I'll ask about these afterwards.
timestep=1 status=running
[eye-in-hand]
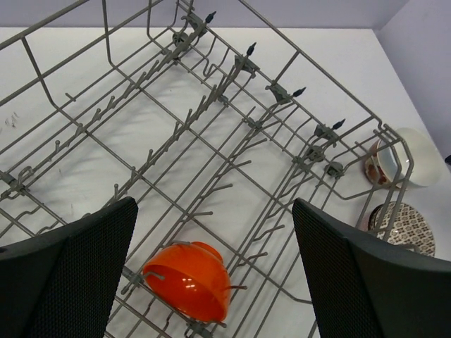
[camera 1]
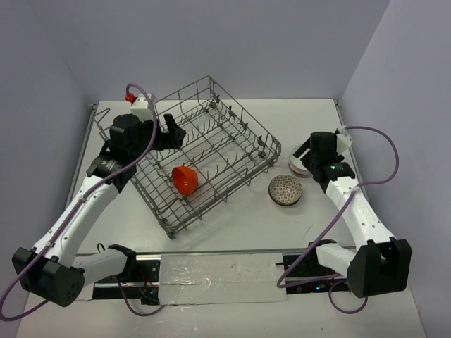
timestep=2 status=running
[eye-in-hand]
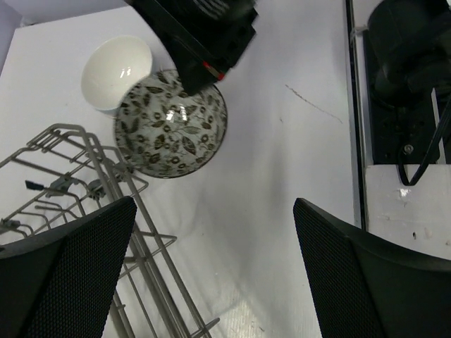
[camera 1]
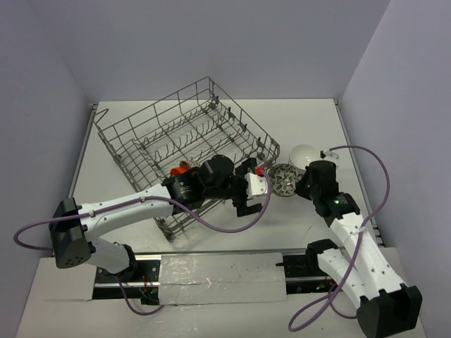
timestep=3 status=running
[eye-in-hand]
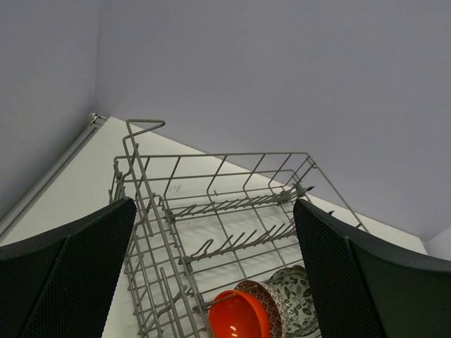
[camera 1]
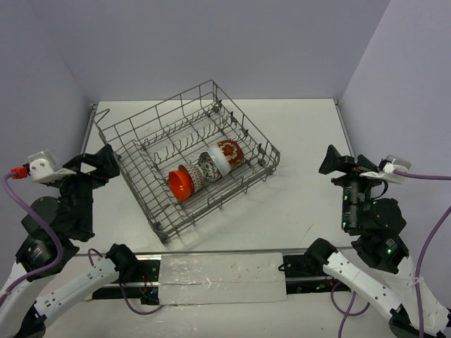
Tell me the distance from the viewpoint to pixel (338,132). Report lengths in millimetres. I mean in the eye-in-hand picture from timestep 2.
368

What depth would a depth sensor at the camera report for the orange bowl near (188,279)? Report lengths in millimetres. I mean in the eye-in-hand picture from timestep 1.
283

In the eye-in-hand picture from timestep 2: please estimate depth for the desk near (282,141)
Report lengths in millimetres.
386

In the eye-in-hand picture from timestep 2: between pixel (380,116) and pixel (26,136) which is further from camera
pixel (26,136)

